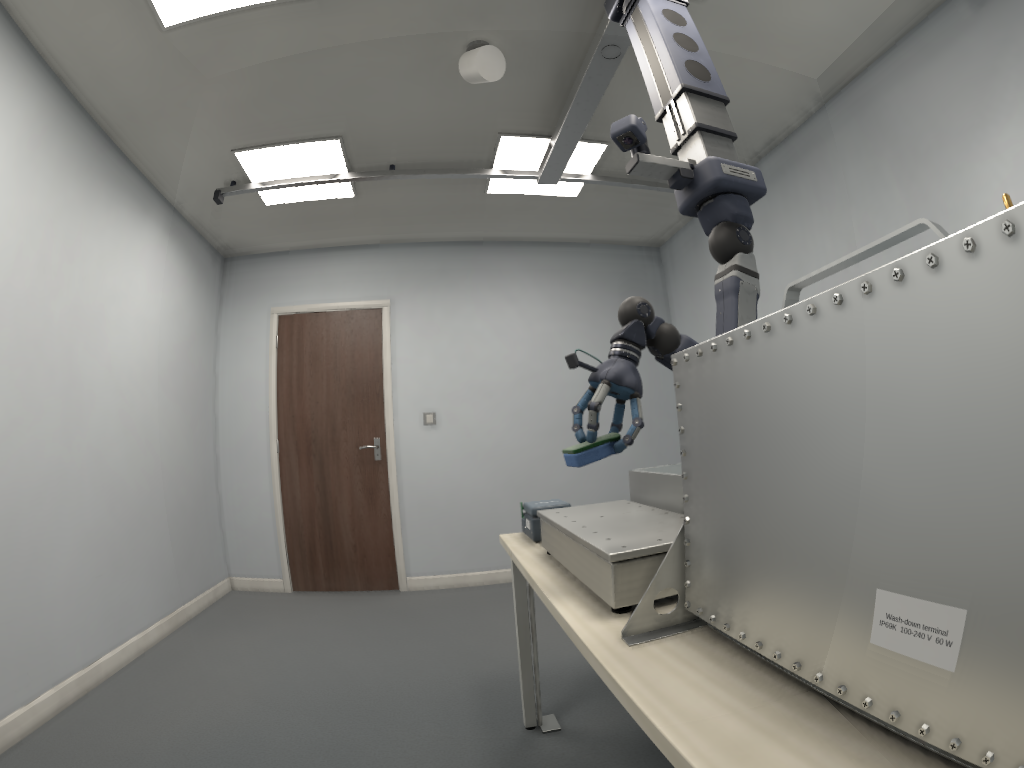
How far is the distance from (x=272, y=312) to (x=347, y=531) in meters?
1.65

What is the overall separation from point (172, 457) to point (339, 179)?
6.161 feet

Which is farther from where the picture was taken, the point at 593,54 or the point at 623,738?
the point at 593,54

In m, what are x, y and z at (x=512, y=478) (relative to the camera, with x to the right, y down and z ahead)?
(0.003, 0.655, 3.079)

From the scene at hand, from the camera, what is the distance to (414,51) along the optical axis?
140.1 centimetres

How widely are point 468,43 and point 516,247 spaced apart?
1.95 meters

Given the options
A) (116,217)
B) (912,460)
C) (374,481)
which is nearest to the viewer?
(912,460)

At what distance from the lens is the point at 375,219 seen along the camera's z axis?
276.5cm

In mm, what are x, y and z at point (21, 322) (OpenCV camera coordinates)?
(-1833, -230, 950)

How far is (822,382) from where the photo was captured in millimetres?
327

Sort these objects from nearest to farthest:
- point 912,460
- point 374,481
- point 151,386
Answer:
point 912,460 < point 151,386 < point 374,481

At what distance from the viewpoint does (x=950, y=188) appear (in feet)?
3.42

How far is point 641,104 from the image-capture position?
179.1 cm

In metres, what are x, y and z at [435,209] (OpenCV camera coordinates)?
(-0.493, -1.125, 2.733)

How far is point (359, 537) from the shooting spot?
2.84 metres

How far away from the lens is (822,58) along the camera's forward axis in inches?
50.60

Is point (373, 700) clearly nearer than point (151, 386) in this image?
Yes

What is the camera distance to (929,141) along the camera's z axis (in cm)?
107.5

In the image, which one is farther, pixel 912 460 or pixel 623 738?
pixel 623 738

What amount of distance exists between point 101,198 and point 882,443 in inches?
104.42

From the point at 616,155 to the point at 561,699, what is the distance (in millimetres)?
2617

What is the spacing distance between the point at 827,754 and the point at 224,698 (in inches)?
78.36

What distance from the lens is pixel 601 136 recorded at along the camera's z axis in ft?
6.75
